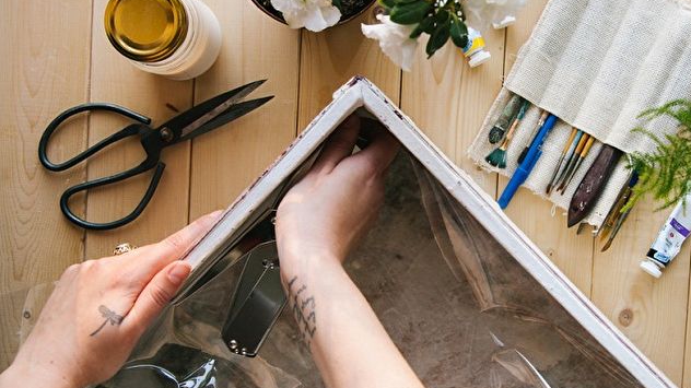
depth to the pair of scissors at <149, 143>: 95.2 centimeters
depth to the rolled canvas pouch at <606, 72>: 96.2 centimeters
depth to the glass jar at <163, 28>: 87.3 centimeters
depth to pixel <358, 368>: 77.6 centimeters
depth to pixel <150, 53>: 86.4 centimeters
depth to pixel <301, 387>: 90.6 centimeters
